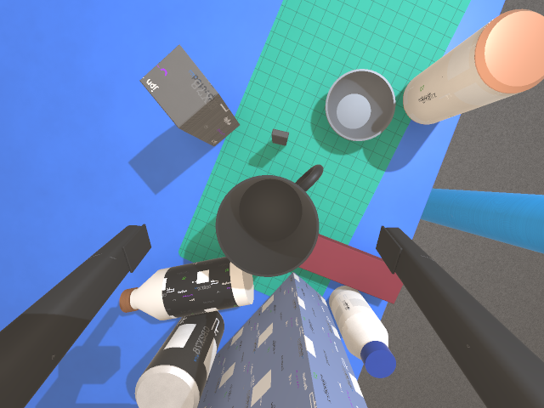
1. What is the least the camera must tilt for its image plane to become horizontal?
~6°
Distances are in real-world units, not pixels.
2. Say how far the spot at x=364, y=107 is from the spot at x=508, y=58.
~140 millimetres
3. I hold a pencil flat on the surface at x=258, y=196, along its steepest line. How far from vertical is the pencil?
~90°
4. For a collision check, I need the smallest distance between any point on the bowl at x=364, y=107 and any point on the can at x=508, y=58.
~22 millimetres
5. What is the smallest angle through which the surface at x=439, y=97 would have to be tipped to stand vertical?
~0°
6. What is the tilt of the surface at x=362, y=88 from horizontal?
~41°
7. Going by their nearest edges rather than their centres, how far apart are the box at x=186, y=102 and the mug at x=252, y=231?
~70 millimetres
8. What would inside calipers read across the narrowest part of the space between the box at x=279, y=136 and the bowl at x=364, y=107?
~54 millimetres
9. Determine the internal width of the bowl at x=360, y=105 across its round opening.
~81 millimetres
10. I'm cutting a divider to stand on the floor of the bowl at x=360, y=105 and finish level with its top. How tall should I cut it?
~25 millimetres
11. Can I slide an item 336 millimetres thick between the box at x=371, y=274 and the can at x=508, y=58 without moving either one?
no
